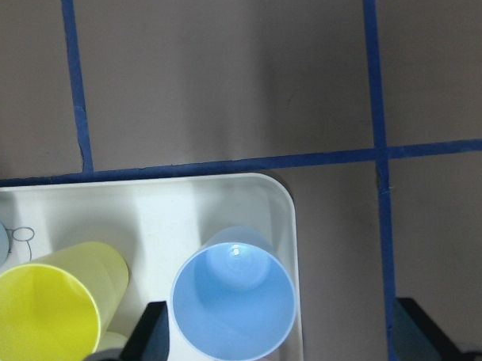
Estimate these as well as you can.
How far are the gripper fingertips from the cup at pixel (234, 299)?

13.5 cm.

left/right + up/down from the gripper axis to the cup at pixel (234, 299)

2.5 cm to the left, then 5.3 cm down.

